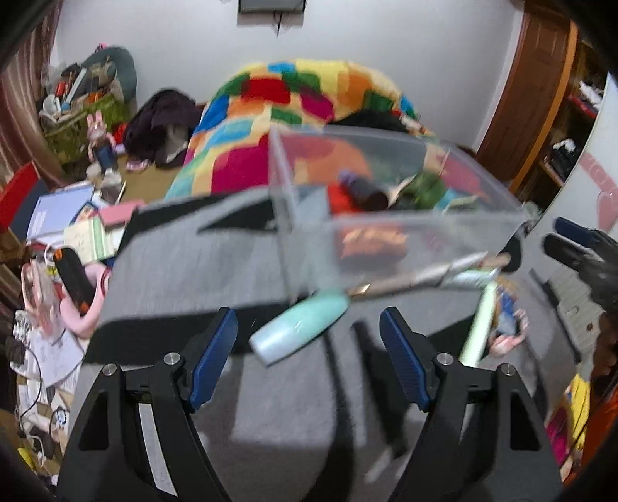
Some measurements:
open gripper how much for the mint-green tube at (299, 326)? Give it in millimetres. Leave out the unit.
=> 26
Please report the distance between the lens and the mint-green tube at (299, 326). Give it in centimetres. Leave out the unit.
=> 14.4
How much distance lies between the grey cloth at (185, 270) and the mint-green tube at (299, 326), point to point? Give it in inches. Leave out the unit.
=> 4.1
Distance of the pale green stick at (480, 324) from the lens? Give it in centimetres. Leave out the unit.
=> 15.0
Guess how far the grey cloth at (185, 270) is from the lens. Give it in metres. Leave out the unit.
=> 0.173
